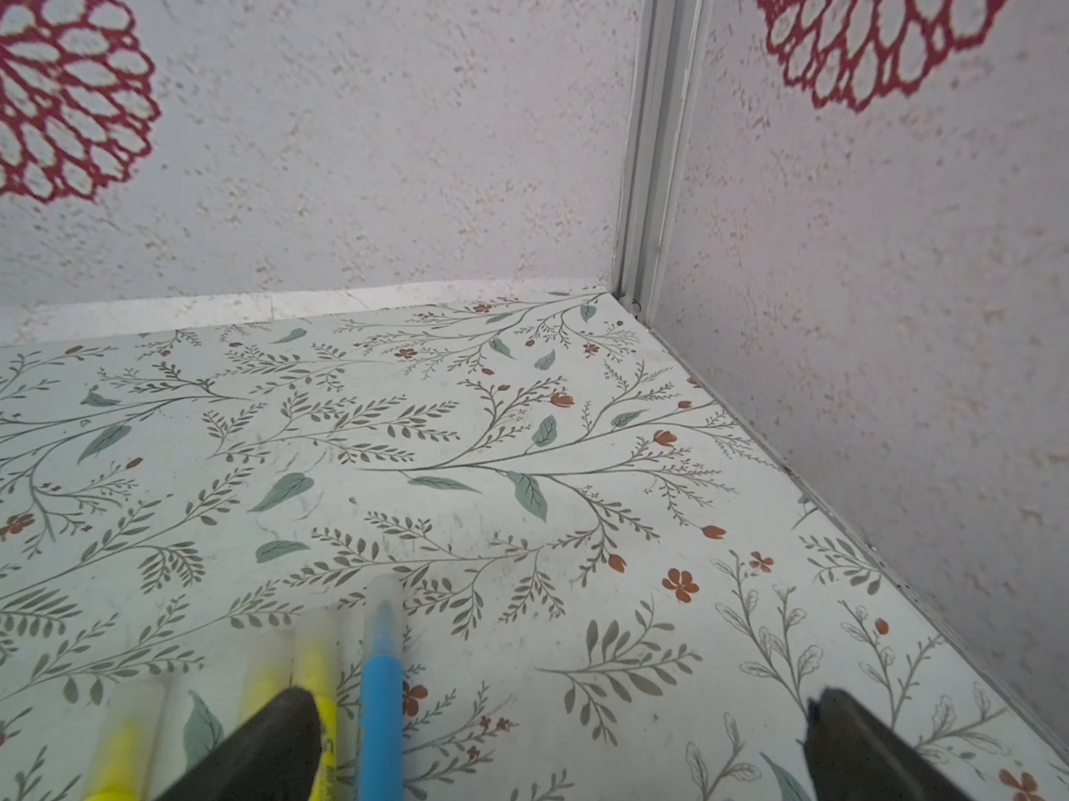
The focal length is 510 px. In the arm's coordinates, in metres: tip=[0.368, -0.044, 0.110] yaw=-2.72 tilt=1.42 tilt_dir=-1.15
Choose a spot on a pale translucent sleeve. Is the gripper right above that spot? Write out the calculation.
Pale translucent sleeve: at (385, 600)
Going straight down, the gripper lands: below the picture
Offset right in the picture ≈ -0.074 m
Offset up in the picture ≈ 0.087 m
Picture right, in the arm's axes = (cos(yaw), sin(yaw)) = (cos(-2.72), sin(-2.72)) = (-0.912, -0.409)
Picture up, in the arm's axes = (-sin(yaw), cos(yaw)) = (0.409, -0.912)
Move = offset right × picture right + offset up × picture up = -0.074 × (-0.912, -0.409) + 0.087 × (0.409, -0.912) = (0.103, -0.049) m
Goal = tip + move = (0.368, -0.044) + (0.103, -0.049) = (0.471, -0.093) m
Distance to move = √(0.103² + (-0.049)²) = 0.114 m
Lined up (within 0.02 m)? 0.114 ≥ 0.02, so no
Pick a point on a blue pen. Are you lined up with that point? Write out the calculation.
Blue pen: at (383, 741)
Going straight down, the gripper lands: below the picture
Offset right in the picture ≈ -0.060 m
Offset up in the picture ≈ 0.036 m
Picture right, in the arm's axes = (cos(yaw), sin(yaw)) = (cos(-2.72), sin(-2.72)) = (-0.912, -0.409)
Picture up, in the arm's axes = (-sin(yaw), cos(yaw)) = (0.409, -0.912)
Move = offset right × picture right + offset up × picture up = -0.060 × (-0.912, -0.409) + 0.036 × (0.409, -0.912) = (0.069, -0.008) m
Goal = tip + move = (0.368, -0.044) + (0.069, -0.008) = (0.437, -0.052) m
Distance to move = √(0.069² + (-0.008)²) = 0.069 m
Lined up (within 0.02 m)? 0.069 ≥ 0.02, so no
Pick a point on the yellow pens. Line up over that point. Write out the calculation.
Yellow pens: at (114, 765)
Going straight down, the gripper lands: below the picture
Offset right in the picture ≈ -0.144 m
Offset up in the picture ≈ 0.027 m
Picture right, in the arm's axes = (cos(yaw), sin(yaw)) = (cos(-2.72), sin(-2.72)) = (-0.912, -0.409)
Picture up, in the arm's axes = (-sin(yaw), cos(yaw)) = (0.409, -0.912)
Move = offset right × picture right + offset up × picture up = -0.144 × (-0.912, -0.409) + 0.027 × (0.409, -0.912) = (0.142, 0.034) m
Goal = tip + move = (0.368, -0.044) + (0.142, 0.034) = (0.510, -0.010) m
Distance to move = √(0.142² + 0.034²) = 0.146 m
Already lined up (within 0.02 m)? 0.146 ≥ 0.02, so no
